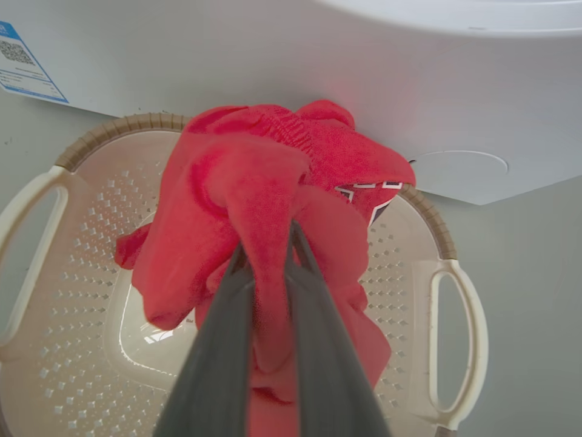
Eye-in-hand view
From this vantage point, how far off is pixel (x=123, y=287)? Answer in inches. No need to be exact.
Answer: Approximately 12 inches
From this vantage point, how far off is pixel (x=79, y=307)? Answer in inches. No need to be exact.
Answer: Approximately 10 inches
From this vantage point, how far off is pixel (x=21, y=99)? Answer in inches. No need to be exact.
Answer: Approximately 13 inches
